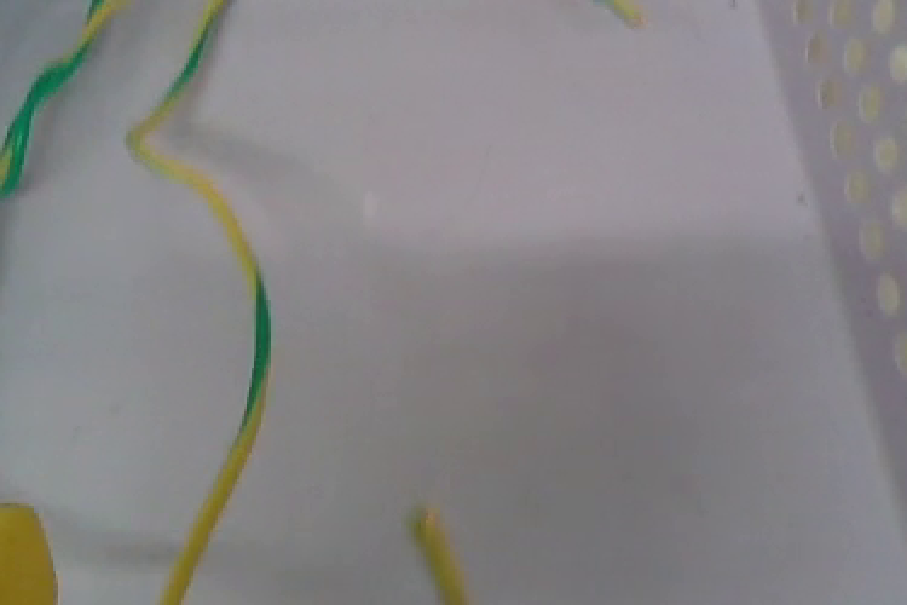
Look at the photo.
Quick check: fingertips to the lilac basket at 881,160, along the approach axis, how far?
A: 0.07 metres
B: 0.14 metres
B
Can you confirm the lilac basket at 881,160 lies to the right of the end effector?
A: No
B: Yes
B
